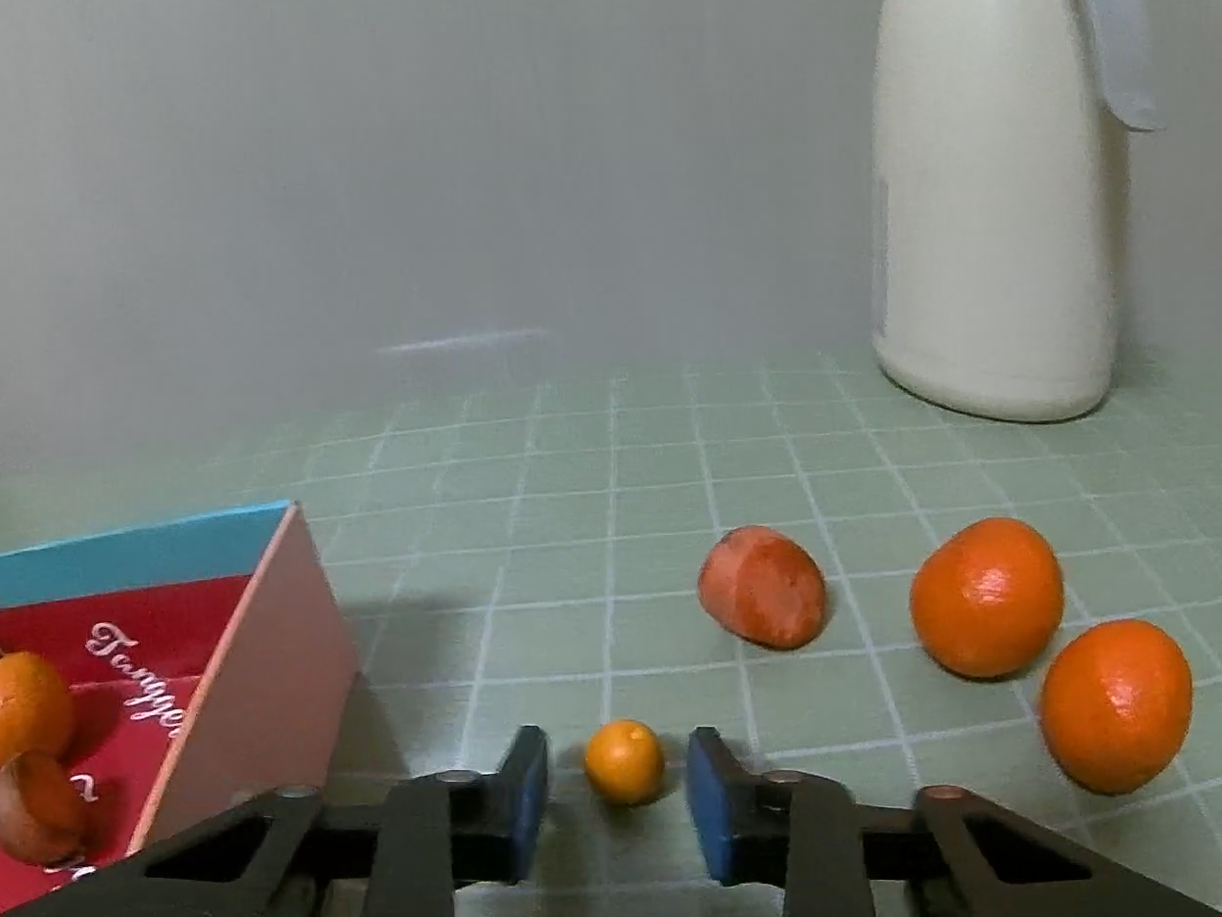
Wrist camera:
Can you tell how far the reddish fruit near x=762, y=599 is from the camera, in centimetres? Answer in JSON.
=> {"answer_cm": 18.9}
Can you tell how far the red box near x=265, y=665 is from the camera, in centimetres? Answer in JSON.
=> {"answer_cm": 15.1}
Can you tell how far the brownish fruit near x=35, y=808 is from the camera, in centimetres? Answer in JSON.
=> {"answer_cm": 13.6}
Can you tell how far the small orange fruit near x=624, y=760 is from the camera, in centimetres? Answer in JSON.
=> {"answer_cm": 15.5}
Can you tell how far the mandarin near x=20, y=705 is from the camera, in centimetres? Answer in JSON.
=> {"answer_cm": 16.4}
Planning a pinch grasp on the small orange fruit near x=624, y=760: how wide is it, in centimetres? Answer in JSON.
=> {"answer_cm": 1.8}
